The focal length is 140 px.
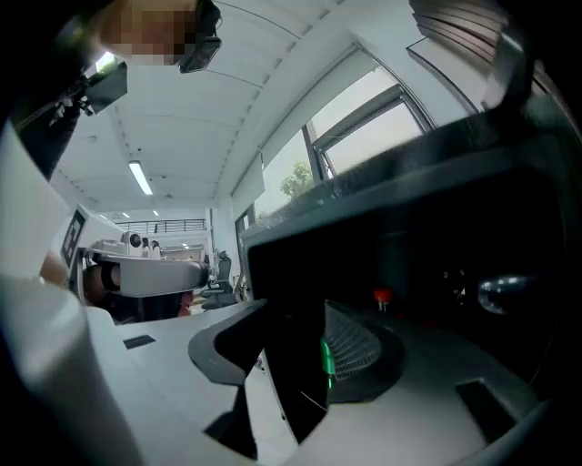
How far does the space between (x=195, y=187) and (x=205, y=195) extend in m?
0.506

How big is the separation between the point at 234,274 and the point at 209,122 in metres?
2.937

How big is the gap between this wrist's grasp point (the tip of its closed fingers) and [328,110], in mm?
1512

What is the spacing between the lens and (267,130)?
1.587 meters

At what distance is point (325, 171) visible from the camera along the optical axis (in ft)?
3.642

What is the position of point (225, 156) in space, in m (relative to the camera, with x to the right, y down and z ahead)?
(-1.272, -1.447, 2.253)

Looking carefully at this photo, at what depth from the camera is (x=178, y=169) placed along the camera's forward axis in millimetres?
2137

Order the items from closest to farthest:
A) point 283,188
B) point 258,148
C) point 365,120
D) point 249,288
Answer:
point 249,288, point 365,120, point 283,188, point 258,148

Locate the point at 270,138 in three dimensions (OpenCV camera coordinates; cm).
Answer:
(-30.5, -126.6, 163.2)

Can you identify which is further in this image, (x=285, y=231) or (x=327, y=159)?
(x=327, y=159)

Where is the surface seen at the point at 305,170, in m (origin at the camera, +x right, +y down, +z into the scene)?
(0.120, -0.621, 1.306)

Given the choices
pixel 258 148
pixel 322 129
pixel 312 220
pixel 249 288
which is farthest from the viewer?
pixel 258 148

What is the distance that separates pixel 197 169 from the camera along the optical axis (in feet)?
7.732

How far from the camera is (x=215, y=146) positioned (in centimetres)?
195.5

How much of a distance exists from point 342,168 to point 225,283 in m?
2.428

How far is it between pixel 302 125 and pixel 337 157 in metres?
0.506

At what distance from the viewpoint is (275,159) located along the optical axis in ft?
5.397

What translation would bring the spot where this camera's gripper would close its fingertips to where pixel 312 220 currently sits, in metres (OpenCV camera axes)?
(0.024, -0.063, 0.010)

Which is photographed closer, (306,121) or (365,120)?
(365,120)

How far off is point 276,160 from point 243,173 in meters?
1.168

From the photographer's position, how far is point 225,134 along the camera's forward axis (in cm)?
175.2

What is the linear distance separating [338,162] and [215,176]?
9.285 feet

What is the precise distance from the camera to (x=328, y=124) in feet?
3.381

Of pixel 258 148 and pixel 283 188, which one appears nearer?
pixel 283 188

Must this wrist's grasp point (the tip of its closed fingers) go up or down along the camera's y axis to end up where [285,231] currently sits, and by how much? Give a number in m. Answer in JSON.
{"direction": "up", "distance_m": 0.054}

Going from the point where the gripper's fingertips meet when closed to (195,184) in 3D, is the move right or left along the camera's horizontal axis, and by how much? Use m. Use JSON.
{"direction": "left", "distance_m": 2.356}

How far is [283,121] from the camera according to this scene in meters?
1.400
